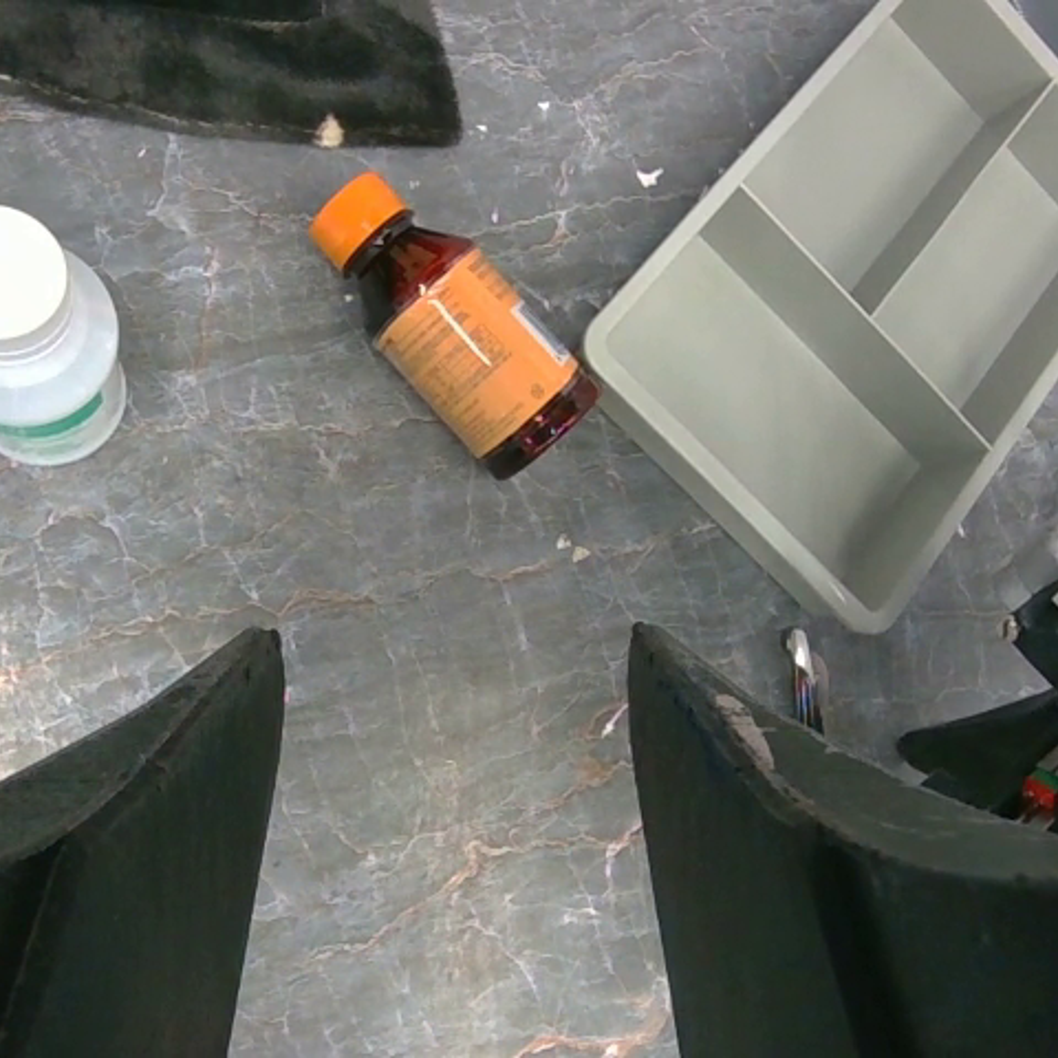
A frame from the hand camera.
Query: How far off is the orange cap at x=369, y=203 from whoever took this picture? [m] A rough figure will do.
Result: Estimated at 0.28 m.
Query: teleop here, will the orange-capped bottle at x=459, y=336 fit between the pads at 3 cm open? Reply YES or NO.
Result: NO
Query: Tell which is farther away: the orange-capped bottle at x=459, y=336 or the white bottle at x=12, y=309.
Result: Looks like the orange-capped bottle.
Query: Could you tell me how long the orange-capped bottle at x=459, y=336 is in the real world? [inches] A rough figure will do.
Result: It's about 4 in long.
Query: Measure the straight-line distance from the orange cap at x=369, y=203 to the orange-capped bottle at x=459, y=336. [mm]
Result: That's roughly 49 mm.
